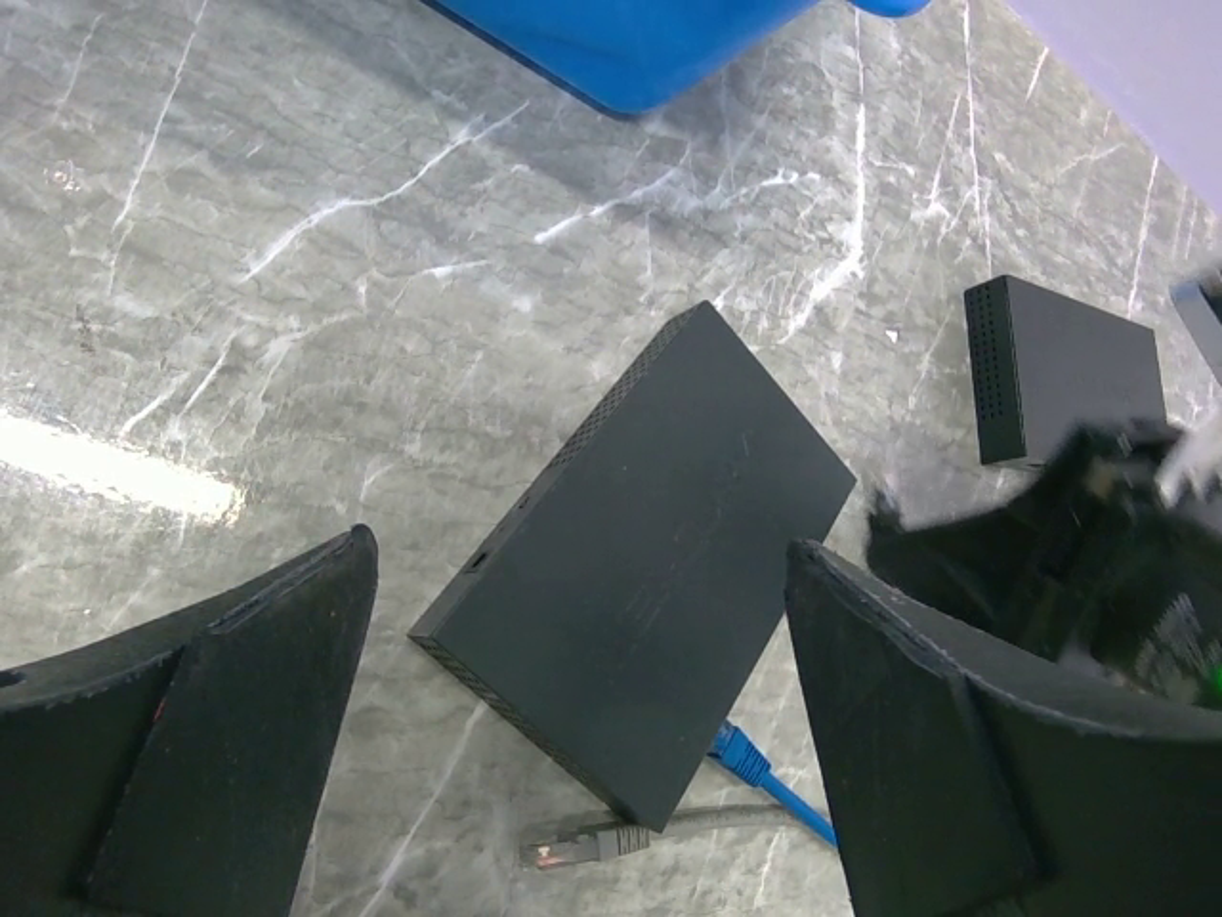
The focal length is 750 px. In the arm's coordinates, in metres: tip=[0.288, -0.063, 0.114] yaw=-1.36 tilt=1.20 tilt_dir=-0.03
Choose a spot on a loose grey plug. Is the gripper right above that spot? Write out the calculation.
Loose grey plug: at (575, 841)
Going straight down, the gripper lands at: (419, 586)
Offset right in the picture ≈ 0.057 m
Offset up in the picture ≈ -0.080 m
Picture right, in the arm's axes = (cos(yaw), sin(yaw)) = (cos(-1.36), sin(-1.36)) = (0.209, -0.978)
Picture up, in the arm's axes = (-sin(yaw), cos(yaw)) = (0.978, 0.209)
Move = offset right × picture right + offset up × picture up = 0.057 × (0.209, -0.978) + (-0.080) × (0.978, 0.209) = (-0.066, -0.072) m
New position = tip + move = (0.288, -0.063) + (-0.066, -0.072) = (0.222, -0.135) m
Distance to move = √((-0.066)² + (-0.072)²) = 0.098 m
Lined up (within 0.02 m)? 0.098 ≥ 0.02, so no
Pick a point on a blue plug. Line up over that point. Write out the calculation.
Blue plug: at (745, 763)
Going straight down, the gripper lands at: (419, 586)
Offset right in the picture ≈ 0.117 m
Offset up in the picture ≈ -0.058 m
Picture right, in the arm's axes = (cos(yaw), sin(yaw)) = (cos(-1.36), sin(-1.36)) = (0.209, -0.978)
Picture up, in the arm's axes = (-sin(yaw), cos(yaw)) = (0.978, 0.209)
Move = offset right × picture right + offset up × picture up = 0.117 × (0.209, -0.978) + (-0.058) × (0.978, 0.209) = (-0.032, -0.127) m
New position = tip + move = (0.288, -0.063) + (-0.032, -0.127) = (0.256, -0.190) m
Distance to move = √((-0.032)² + (-0.127)²) = 0.131 m
Lined up already (within 0.02 m)? 0.131 ≥ 0.02, so no
